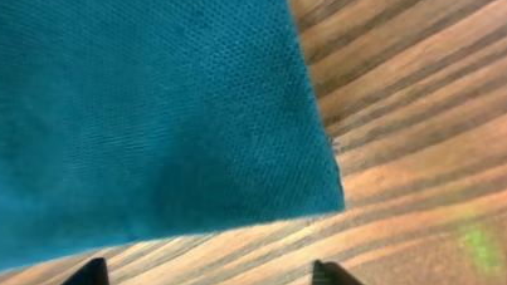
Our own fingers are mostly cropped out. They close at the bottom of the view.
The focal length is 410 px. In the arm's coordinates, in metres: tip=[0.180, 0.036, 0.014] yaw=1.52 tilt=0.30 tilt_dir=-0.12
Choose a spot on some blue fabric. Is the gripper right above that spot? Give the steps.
Blue fabric: at (68, 106)
Where the gripper would land: (221, 203)
Error right in the picture ≈ -0.036 m
Error up in the picture ≈ 0.028 m
Picture right, in the arm's axes = (cos(yaw), sin(yaw)) = (cos(1.52), sin(1.52)) = (0.051, 0.999)
Picture up, in the arm's axes = (-sin(yaw), cos(yaw)) = (-0.999, 0.051)
Move = error right × picture right + error up × picture up = -0.036 × (0.051, 0.999) + 0.028 × (-0.999, 0.051) = (-0.030, -0.035) m
Goal = tip + move = (0.180, 0.036) + (-0.030, -0.035) = (0.150, 0.001) m
Length of the move = √((-0.030)² + (-0.035)²) = 0.046 m
Lined up (within 0.02 m)? 0.046 ≥ 0.02, so no
